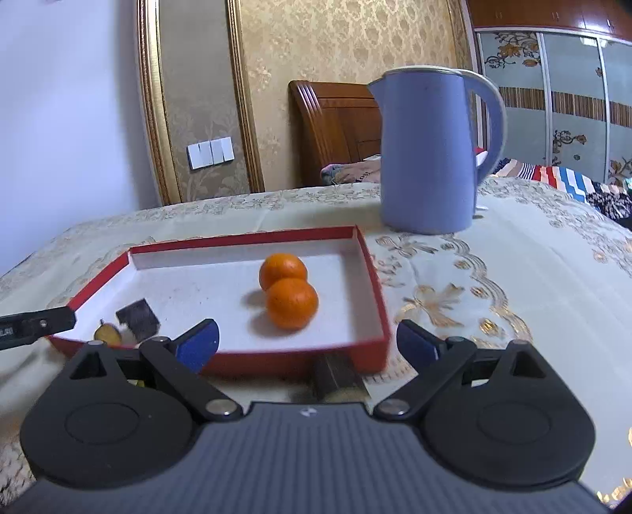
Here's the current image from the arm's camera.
**Question:** What's the depth of pixel (128, 262) in this frame, in inches? Use a full sentence.
**Answer:** The estimated depth of pixel (128, 262) from the camera is 14.3 in.

**Question:** Find the real distance, not the image one, between pixel (394, 83) and pixel (440, 150). Give it in inches. Use a full sentence.
**Answer:** The actual distance between pixel (394, 83) and pixel (440, 150) is close to 4.4 in.

**Question:** Estimate the camera's range to pixel (284, 206). Give it in inches. Use a full sentence.
**Answer:** Pixel (284, 206) is at a depth of 22.4 in.

**Question:** distance from pixel (406, 221) to pixel (240, 167), in inches? Use a full sentence.
**Answer:** Pixel (406, 221) and pixel (240, 167) are 34.3 in apart.

**Question:** Is the camera more than 70 in away from pixel (221, 101)? Yes or no?
**Answer:** No.

